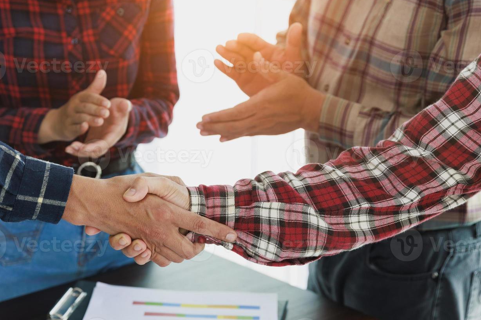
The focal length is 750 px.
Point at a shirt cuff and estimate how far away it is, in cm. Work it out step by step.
Position in the image: (42, 191)
Edge pixels: (27, 219), (56, 164)
Apparent size = sqrt((56 - 27)^2 + (219 - 164)^2) = 62 px
Physical size ≈ 8.8 cm
Distance = focal length * physical size / apparent size = 750 * 8.8 / 62 = 106.5 cm
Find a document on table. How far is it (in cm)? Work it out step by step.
Position in the image: (178, 315)
Edge pixels: (85, 315), (277, 317)
Apparent size = sqrt((277 - 85)^2 + (317 - 315)^2) = 192 px
Physical size ≈ 28.1 cm
Distance = focal length * physical size / apparent size = 750 * 28.1 / 192 = 109.8 cm
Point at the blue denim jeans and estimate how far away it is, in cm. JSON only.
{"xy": [35, 256], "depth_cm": 129.4}
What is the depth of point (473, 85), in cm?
104.2
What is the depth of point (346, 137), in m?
1.277
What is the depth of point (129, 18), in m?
1.397
